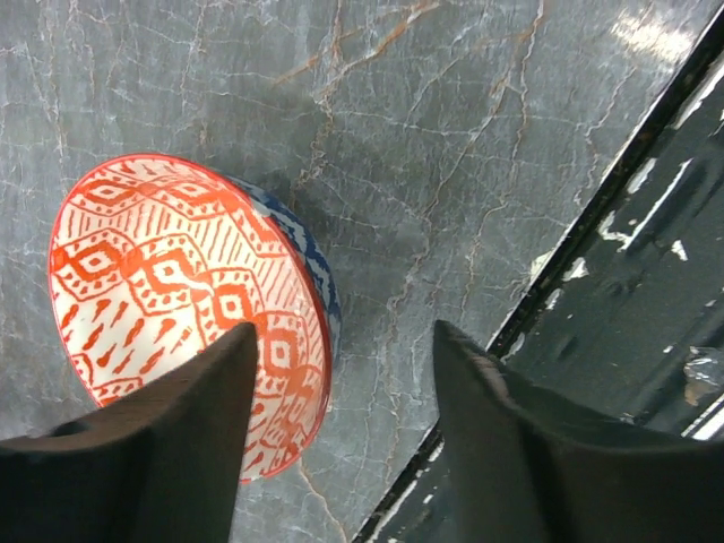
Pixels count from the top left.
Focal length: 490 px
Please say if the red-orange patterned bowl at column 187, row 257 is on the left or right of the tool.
Left.

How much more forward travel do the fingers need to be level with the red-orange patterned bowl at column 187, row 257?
~5.6 cm.

